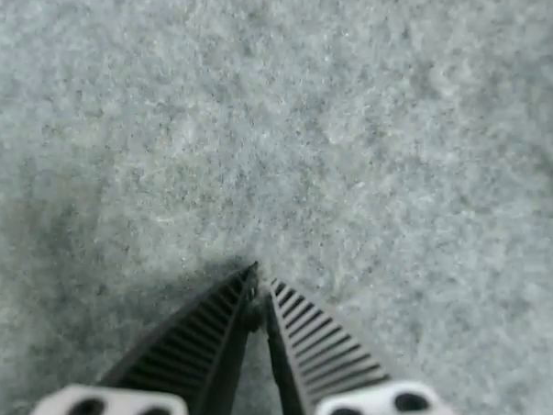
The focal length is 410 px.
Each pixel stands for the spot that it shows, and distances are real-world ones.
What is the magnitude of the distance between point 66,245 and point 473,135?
0.447 feet

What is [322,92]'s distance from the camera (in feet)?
0.43

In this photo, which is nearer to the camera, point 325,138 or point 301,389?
point 301,389

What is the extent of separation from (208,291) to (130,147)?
6.0 cm

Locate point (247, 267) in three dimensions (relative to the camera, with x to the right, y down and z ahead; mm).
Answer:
(-9, 19, 128)

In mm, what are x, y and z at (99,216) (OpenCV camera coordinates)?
(-60, 3, 141)

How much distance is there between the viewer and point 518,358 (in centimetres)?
11.5

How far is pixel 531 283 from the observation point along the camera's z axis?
0.12m

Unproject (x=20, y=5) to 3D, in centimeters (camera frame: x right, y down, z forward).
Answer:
(-9.6, -7.6, 15.6)

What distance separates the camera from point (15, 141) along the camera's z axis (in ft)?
0.49

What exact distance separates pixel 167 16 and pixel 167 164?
0.05 metres

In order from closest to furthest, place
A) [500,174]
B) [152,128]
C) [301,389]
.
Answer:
1. [301,389]
2. [500,174]
3. [152,128]

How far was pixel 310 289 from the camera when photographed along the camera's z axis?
12.7 cm

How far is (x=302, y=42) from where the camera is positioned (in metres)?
0.14

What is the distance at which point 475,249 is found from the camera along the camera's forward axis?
119mm

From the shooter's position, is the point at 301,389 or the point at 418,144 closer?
the point at 301,389

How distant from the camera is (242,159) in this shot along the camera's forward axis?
0.14 meters

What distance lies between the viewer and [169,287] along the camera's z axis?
0.14m

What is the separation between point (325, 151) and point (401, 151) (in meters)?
0.02

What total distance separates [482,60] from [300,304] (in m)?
0.09

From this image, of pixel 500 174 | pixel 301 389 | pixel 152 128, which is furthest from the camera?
pixel 152 128

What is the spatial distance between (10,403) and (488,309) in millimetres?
157

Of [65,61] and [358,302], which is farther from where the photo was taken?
[65,61]
